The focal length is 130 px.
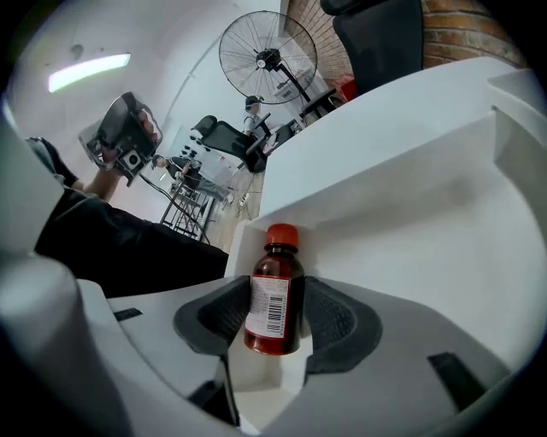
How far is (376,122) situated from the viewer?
143mm

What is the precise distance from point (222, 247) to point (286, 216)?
2.132m

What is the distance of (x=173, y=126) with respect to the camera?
217.3cm

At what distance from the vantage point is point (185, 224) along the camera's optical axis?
2760mm

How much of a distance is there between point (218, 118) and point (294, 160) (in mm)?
2878

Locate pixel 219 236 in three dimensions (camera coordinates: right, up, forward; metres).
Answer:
(-1.019, -0.379, 2.273)

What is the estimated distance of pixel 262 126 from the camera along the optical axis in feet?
4.249

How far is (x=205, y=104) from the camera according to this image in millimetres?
1874

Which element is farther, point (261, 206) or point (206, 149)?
point (206, 149)

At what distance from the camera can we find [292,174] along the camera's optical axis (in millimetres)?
226

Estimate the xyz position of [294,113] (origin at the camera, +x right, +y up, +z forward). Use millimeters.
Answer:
(278, 1437, 1534)

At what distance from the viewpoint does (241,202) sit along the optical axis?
2.140 m

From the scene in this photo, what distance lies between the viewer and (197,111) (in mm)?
1965

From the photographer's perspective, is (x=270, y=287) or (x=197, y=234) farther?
(x=197, y=234)

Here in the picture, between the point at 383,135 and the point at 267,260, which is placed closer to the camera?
the point at 267,260

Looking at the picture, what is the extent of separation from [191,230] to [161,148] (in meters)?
2.539

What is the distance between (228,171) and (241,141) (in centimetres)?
233.8

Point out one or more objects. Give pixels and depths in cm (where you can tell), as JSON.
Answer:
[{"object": "white box", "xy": [411, 223]}, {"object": "small bottle", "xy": [274, 294], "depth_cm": 8.9}]
